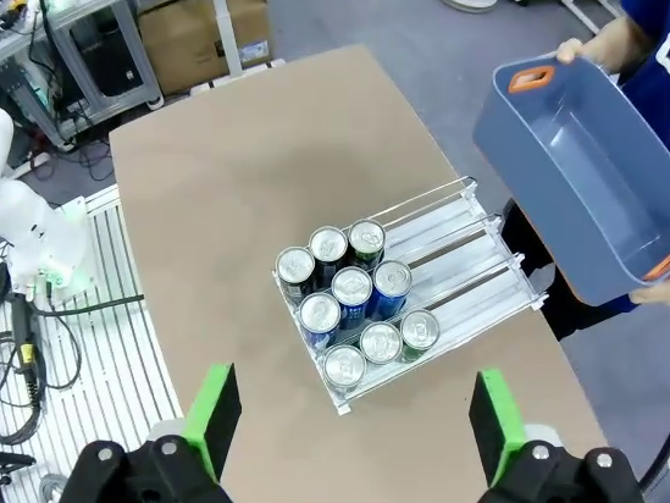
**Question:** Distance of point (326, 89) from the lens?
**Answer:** That's 86.2 centimetres.

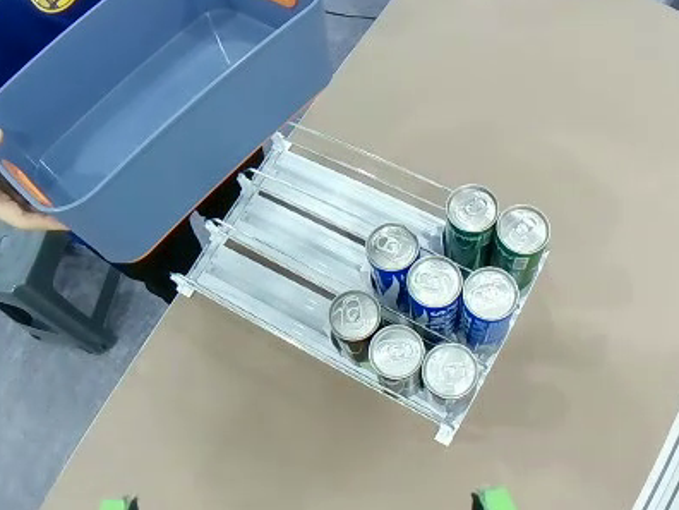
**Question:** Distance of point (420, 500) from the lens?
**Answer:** That's 62.3 centimetres.

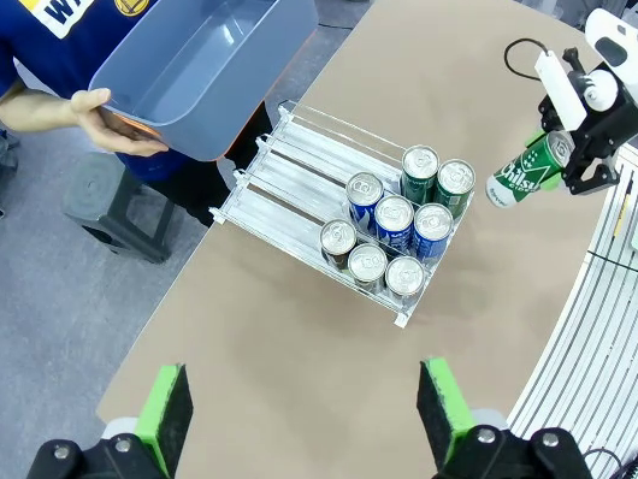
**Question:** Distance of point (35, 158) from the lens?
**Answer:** That's 205.2 centimetres.

